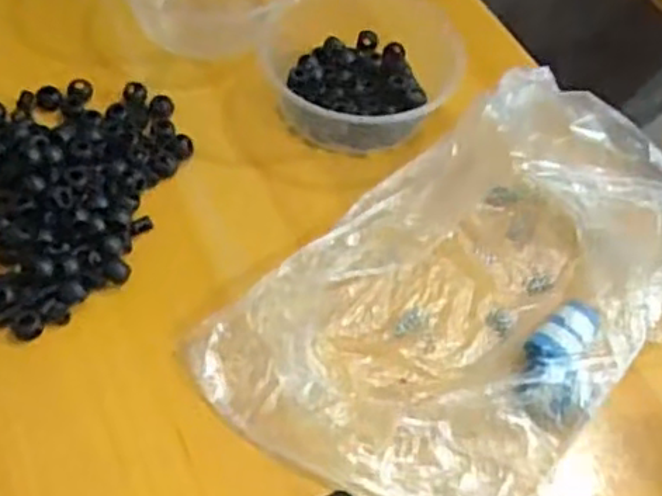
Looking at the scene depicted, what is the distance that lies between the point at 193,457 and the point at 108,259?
13.8 centimetres

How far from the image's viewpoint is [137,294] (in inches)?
19.00

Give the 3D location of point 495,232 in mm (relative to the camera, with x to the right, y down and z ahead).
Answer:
(111, -10, 532)

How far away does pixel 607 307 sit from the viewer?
0.47 meters

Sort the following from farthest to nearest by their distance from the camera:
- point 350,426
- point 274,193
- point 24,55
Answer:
point 24,55 → point 274,193 → point 350,426

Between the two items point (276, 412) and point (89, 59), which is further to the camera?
point (89, 59)

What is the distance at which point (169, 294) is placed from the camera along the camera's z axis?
484 millimetres

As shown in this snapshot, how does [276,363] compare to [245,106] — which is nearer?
[276,363]

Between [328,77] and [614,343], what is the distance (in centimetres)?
27.9

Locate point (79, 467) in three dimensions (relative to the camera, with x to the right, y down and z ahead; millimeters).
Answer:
(-135, 118, 420)

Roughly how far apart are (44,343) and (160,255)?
0.290 feet

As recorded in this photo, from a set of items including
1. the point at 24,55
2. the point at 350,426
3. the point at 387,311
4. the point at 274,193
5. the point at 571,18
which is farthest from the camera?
the point at 571,18

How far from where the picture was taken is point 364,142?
570 millimetres

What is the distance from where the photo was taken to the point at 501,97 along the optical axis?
1.682 feet

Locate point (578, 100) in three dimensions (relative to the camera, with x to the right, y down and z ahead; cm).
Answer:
(16.3, -9.7, 51.9)

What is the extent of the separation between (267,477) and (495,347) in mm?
161

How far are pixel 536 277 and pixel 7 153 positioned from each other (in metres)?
0.36

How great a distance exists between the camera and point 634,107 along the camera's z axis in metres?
1.25

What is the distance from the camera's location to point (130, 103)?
57.1cm

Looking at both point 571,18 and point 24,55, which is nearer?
point 24,55

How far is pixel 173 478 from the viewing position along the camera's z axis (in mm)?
418

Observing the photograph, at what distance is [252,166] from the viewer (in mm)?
550

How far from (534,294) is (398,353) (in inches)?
3.98
